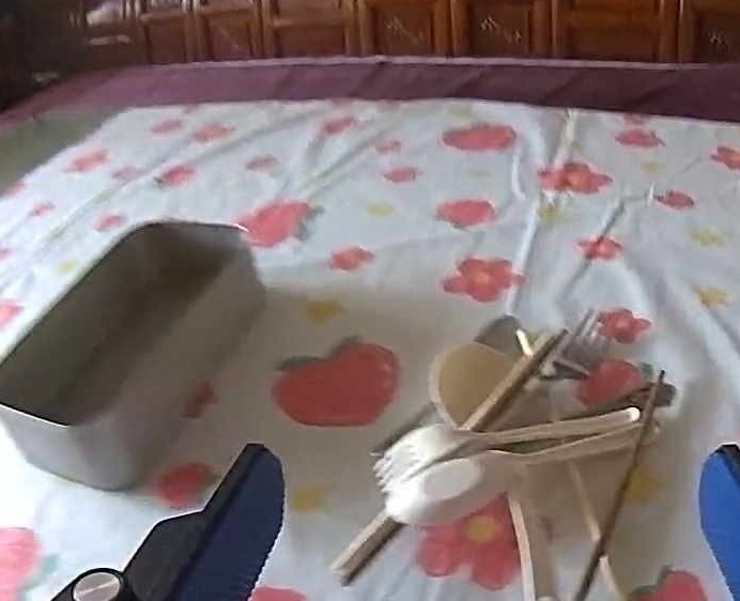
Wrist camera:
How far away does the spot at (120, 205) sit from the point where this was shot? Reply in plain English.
I'd say 675 mm.

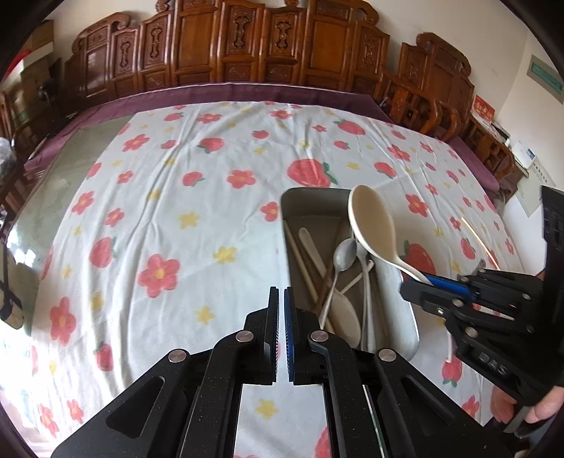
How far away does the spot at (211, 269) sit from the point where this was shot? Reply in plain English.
I'd say 237 mm.

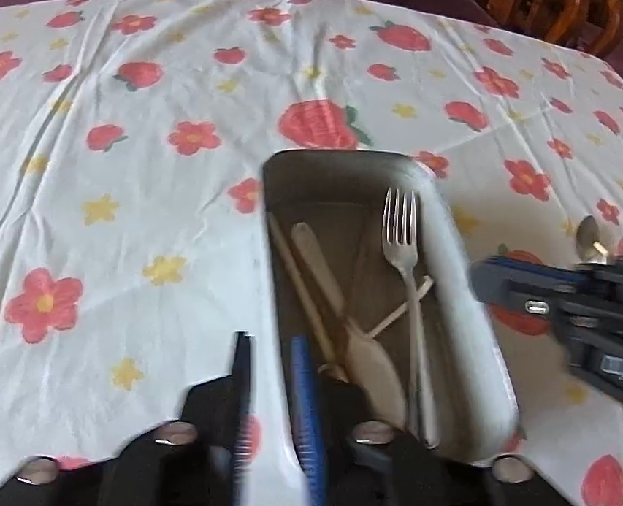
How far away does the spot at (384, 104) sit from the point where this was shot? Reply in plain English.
I'd say 430 mm.

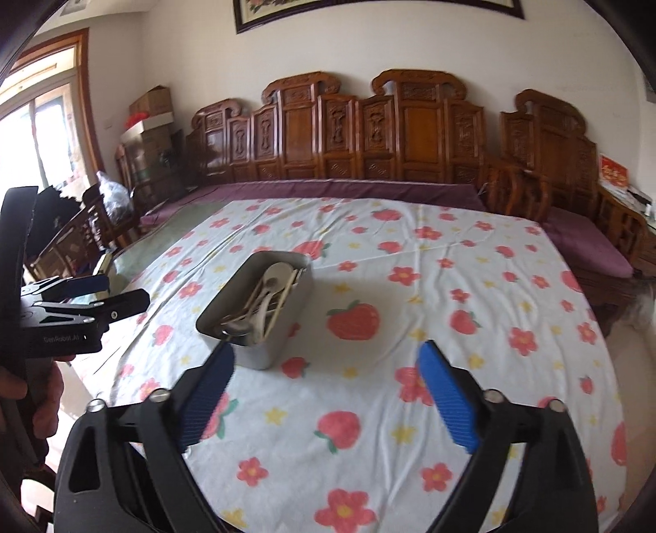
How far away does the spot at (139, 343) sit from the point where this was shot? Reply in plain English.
I'd say 363 mm.

